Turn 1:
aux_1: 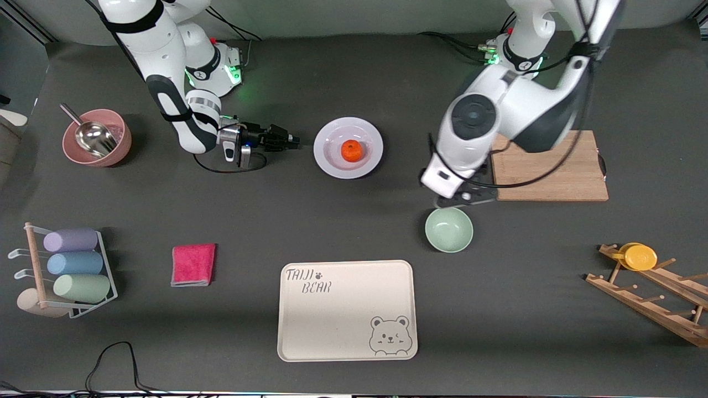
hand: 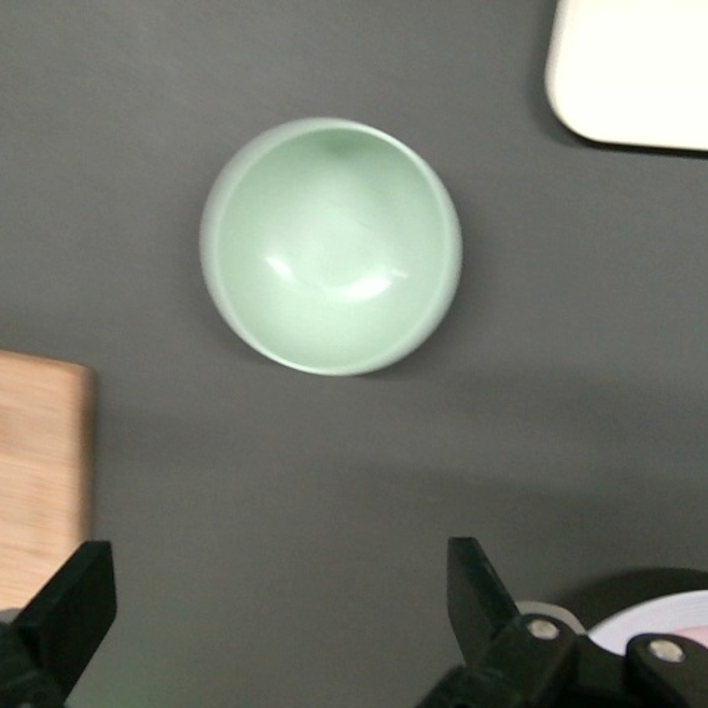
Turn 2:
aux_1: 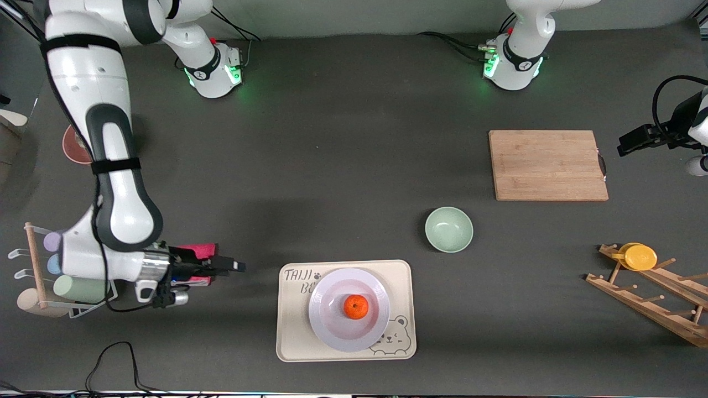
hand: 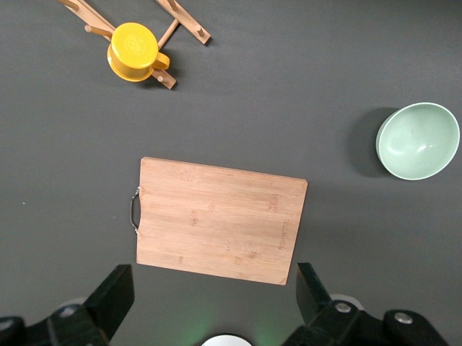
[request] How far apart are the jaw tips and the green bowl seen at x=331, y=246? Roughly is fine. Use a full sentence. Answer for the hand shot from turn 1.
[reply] From the fingertips, the distance to the green bowl seen at x=331, y=246 comes to 23 centimetres.
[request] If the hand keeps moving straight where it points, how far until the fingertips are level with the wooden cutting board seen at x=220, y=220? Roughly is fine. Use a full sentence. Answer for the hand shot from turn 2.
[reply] Projected onto the approach axis, the distance from the fingertips to the wooden cutting board seen at x=220, y=220 comes to 41 centimetres.
